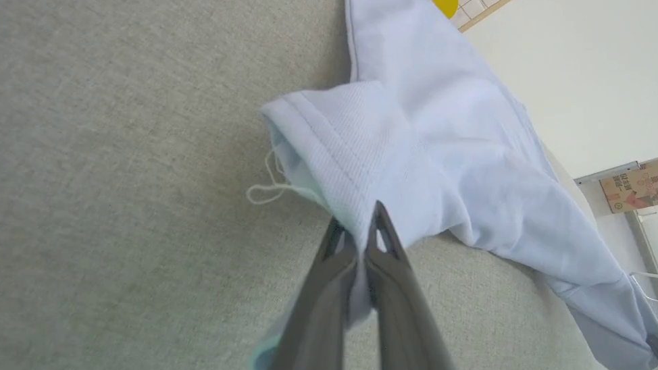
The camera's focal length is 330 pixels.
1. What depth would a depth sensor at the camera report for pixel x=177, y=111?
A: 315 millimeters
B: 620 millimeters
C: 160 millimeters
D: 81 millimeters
C
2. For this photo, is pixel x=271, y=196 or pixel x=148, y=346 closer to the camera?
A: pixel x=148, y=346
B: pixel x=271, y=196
A
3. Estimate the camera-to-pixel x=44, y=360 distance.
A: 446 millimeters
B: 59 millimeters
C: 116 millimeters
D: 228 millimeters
C
